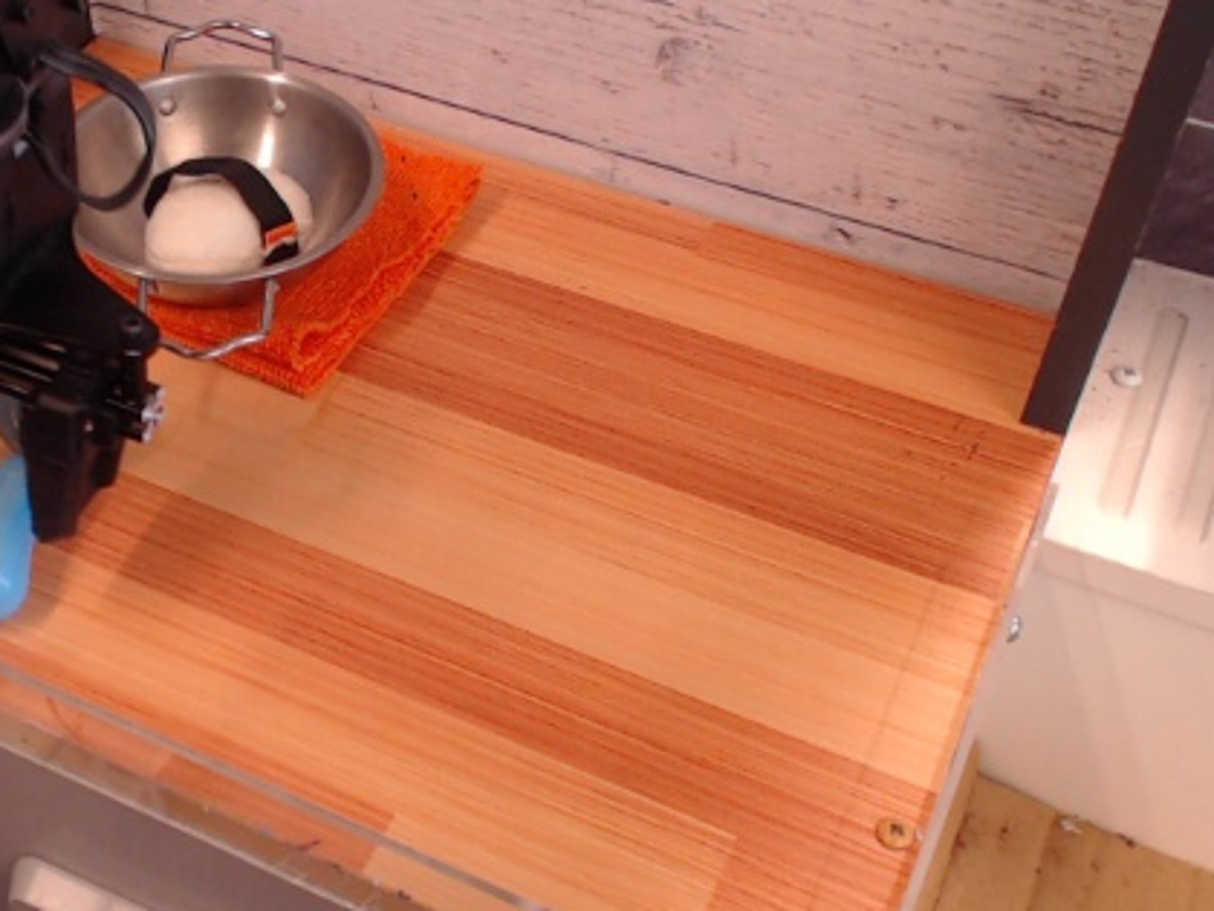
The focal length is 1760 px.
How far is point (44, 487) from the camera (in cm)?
40.5
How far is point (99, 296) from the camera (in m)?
0.39
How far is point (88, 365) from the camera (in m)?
0.39
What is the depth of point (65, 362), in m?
0.39
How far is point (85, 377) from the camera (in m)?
0.39
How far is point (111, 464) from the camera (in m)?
0.43
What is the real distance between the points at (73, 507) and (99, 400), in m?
0.03
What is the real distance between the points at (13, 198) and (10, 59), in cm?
4.2
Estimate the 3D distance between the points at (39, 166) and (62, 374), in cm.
4.6
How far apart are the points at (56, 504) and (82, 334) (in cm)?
4.9
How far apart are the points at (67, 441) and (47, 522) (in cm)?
3.4
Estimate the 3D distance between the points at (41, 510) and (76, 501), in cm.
1.2
